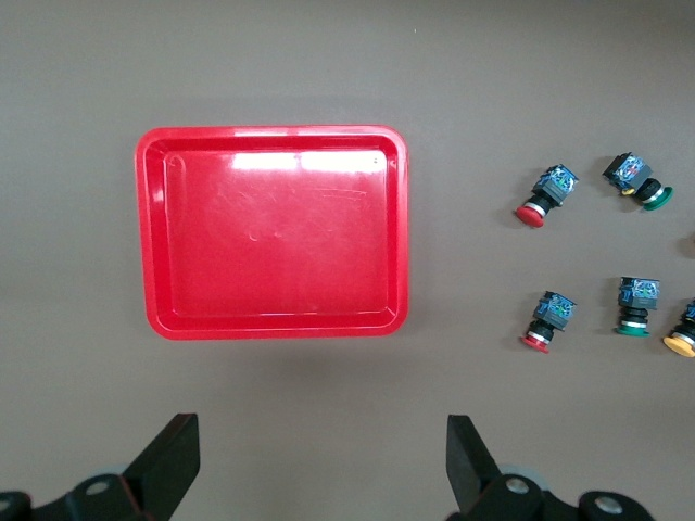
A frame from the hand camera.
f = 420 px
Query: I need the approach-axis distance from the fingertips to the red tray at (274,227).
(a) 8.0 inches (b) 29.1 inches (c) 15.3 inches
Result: c
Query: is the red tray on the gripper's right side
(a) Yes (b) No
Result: b
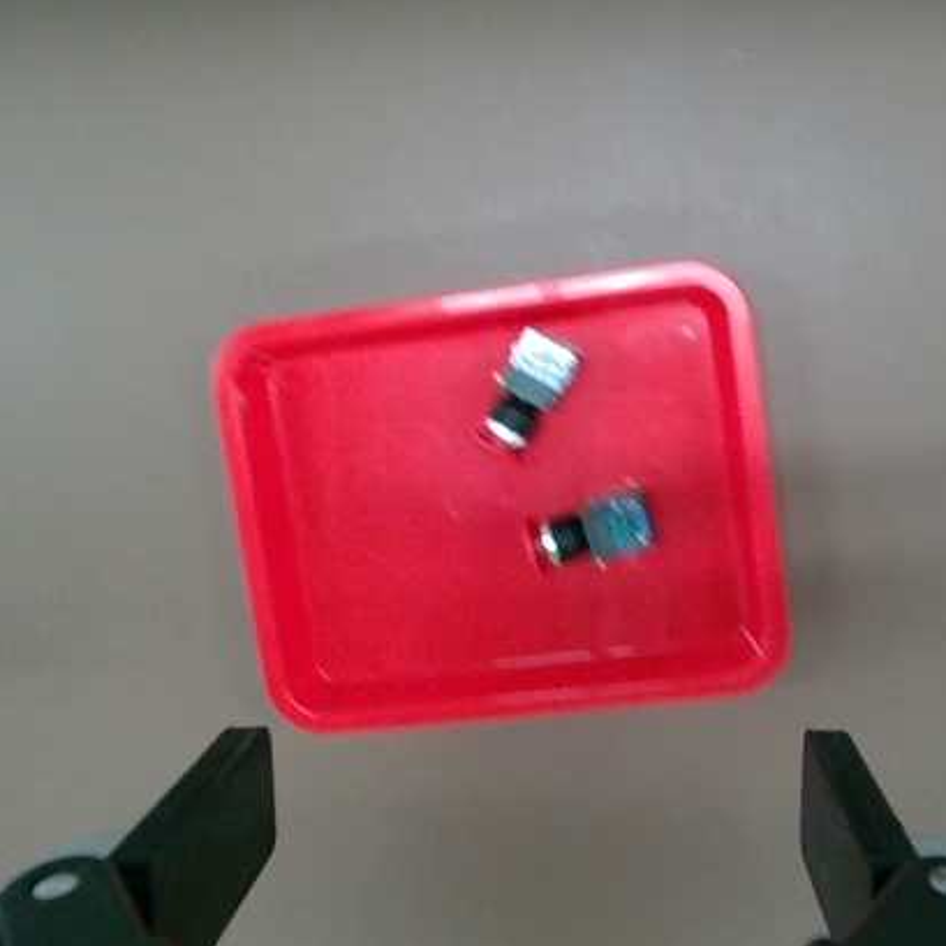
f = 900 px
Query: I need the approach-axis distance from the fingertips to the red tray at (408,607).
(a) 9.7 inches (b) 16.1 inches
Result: b
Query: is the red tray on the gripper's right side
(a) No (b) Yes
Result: a
